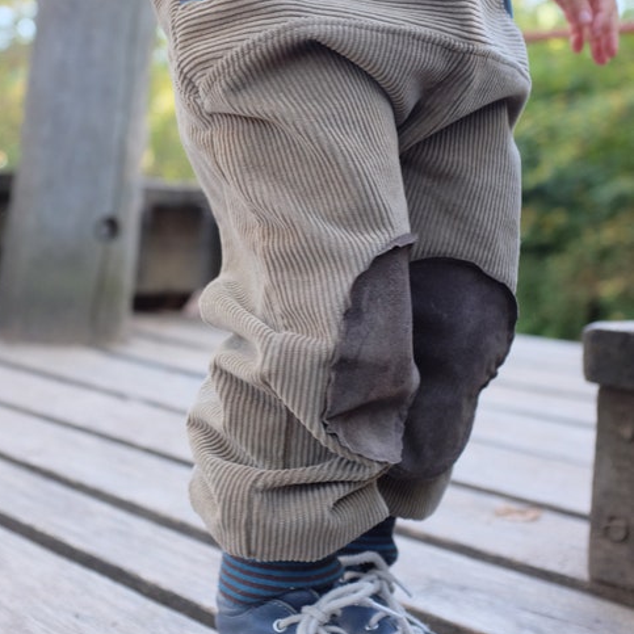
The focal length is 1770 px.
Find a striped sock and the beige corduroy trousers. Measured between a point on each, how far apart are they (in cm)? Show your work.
Striped sock: at (272, 579), depth ≈ 97.8 cm
Beige corduroy trousers: at (338, 190), depth ≈ 92.1 cm
Gap across the image ≈ 21.7 cm
Depth gap = 97.8 - 92.1 = 5.7 cm
Total distance = sqrt(gap across the image^2 + depth gap^2) = sqrt(21.7^2 + 5.7^2) = 22.4 cm
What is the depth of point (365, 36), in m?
0.927
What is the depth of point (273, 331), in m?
0.926
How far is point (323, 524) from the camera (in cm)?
93.4
